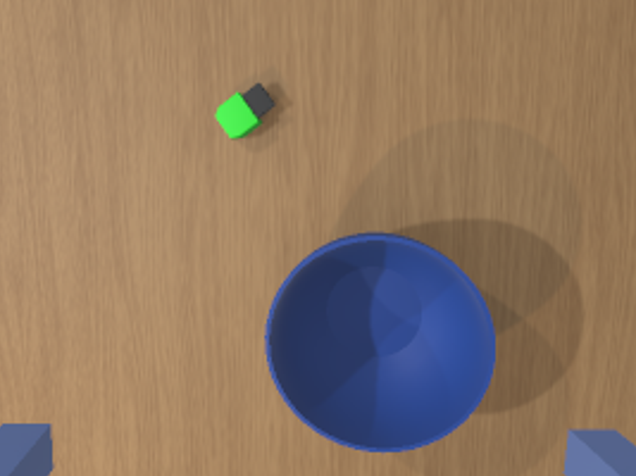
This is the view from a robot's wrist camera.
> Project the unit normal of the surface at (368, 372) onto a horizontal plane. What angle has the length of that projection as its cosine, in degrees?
roughly 45 deg
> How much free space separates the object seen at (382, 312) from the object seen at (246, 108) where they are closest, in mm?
roughly 94 millimeters
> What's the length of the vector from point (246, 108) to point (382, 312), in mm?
roughly 167 millimeters
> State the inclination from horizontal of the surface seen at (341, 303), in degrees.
roughly 1 deg
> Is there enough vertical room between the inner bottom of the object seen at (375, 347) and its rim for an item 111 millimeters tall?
no
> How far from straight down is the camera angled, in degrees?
roughly 10 deg
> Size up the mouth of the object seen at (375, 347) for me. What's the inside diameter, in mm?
roughly 123 millimeters
